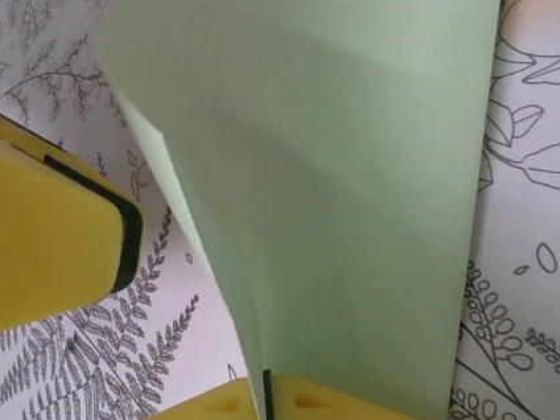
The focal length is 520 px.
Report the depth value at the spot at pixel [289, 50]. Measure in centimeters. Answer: 11.0 cm.
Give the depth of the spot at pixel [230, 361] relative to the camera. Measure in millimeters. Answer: 114 mm.
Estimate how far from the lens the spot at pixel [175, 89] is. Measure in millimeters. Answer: 121 mm.
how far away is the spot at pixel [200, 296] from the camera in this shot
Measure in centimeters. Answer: 12.4 cm.
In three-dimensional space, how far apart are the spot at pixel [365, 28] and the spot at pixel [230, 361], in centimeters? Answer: 7.6 cm.
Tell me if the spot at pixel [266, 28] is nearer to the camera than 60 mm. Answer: Nope.
